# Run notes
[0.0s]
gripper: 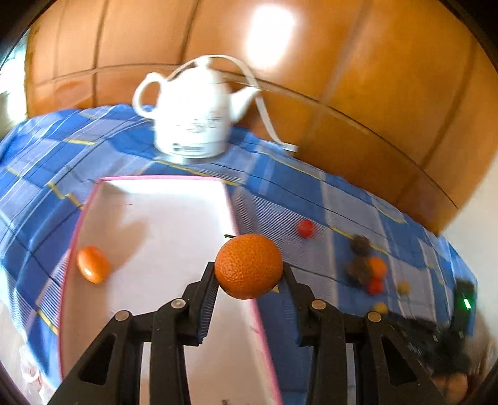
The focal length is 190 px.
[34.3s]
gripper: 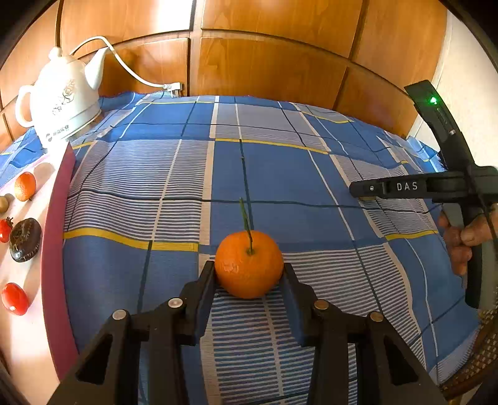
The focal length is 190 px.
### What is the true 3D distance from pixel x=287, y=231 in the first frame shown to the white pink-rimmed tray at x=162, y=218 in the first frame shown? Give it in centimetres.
17.9 cm.

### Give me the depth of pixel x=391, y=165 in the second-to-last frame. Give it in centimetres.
43.5 cm.

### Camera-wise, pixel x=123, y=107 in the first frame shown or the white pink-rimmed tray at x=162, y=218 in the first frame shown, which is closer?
The white pink-rimmed tray at x=162, y=218 in the first frame shown.

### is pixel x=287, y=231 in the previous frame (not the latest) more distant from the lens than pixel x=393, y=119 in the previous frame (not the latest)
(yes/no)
No.

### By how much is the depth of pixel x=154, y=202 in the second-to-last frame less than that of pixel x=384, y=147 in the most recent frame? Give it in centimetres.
5.4 cm.

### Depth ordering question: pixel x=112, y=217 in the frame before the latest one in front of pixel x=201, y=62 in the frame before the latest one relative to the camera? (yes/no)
Yes.

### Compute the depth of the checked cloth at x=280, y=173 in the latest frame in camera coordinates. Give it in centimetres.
20.6 cm.

